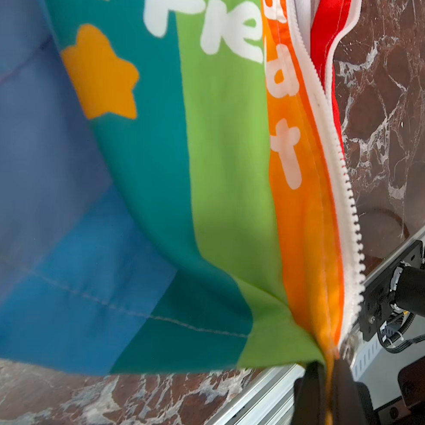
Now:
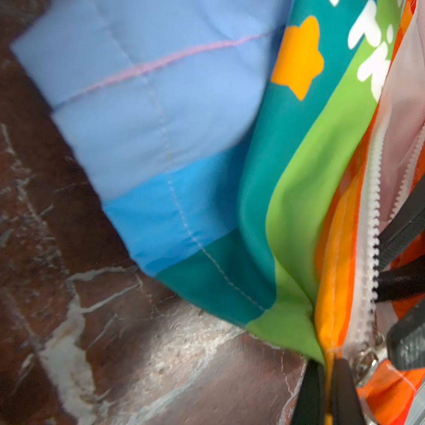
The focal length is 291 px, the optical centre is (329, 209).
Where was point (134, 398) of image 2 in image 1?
out of view
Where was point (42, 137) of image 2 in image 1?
out of view
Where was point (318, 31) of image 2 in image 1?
moved
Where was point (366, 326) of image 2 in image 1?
moved
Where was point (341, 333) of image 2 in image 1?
moved
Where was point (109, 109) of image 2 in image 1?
out of view
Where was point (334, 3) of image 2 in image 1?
moved
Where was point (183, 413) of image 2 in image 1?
out of view
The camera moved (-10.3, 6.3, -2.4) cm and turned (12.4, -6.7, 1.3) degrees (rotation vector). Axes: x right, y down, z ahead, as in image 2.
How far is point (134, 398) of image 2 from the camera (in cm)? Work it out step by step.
In image 1: out of view, so can't triangulate
Depth ≈ 11.4 cm
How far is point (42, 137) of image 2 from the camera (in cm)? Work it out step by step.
In image 1: out of view, so can't triangulate
Depth ≈ 9.8 cm
